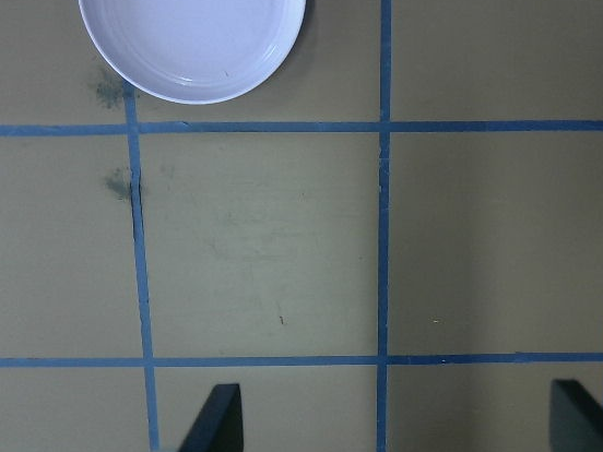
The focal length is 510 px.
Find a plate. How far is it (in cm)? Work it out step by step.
Location: (194, 24)
Opposite edges: (85, 26), (299, 26)
Size in the image = 299 − 85 = 214 px
Actual size ≈ 18.7 cm
Depth = focal length × actual size ÷ size in the image = 510 × 18.7 ÷ 214 = 44.6 cm
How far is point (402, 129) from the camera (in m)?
0.487
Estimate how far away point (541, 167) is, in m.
0.496
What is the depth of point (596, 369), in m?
0.533
